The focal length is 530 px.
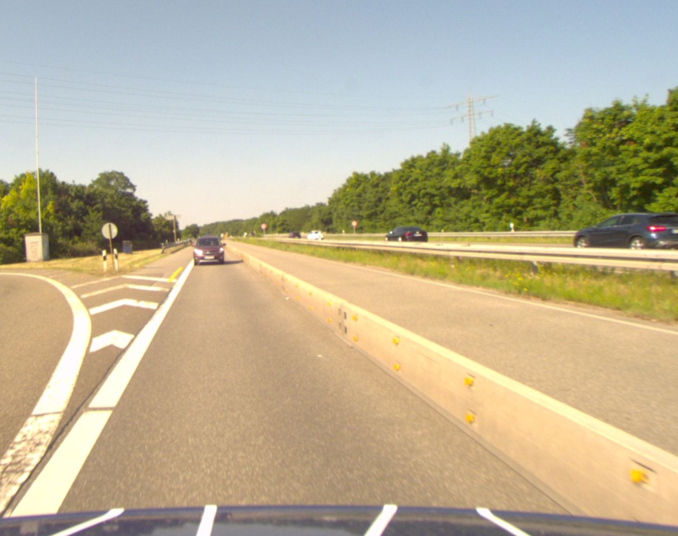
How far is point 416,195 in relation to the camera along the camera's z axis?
66274 millimetres

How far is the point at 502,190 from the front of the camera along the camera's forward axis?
167ft

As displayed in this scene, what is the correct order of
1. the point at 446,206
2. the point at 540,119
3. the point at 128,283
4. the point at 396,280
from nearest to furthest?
the point at 396,280
the point at 128,283
the point at 540,119
the point at 446,206

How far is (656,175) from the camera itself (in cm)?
3512

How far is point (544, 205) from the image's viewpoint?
5297 cm

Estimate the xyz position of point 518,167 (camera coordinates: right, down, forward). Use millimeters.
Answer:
(13971, -8528, 48767)

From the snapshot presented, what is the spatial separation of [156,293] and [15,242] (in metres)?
48.3

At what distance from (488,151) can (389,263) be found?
1239 inches

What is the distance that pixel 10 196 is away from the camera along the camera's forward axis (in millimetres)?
59028

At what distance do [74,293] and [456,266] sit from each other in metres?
11.6

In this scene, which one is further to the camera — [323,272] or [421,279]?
[323,272]

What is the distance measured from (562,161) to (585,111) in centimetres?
1008

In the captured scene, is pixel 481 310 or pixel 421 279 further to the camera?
pixel 421 279

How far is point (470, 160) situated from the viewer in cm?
5196

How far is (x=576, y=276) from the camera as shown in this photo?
42.3 ft

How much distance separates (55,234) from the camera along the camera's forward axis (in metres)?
56.9

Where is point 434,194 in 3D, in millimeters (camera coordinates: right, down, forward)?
(9357, -8107, 61492)

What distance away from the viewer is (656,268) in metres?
10.7

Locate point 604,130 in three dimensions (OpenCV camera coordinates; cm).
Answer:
(1588, -882, 3827)

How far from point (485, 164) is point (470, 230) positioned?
6.13 m

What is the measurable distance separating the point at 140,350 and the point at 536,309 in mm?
7157

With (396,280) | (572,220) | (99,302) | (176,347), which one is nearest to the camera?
(176,347)

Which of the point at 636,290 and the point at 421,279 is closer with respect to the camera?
the point at 636,290
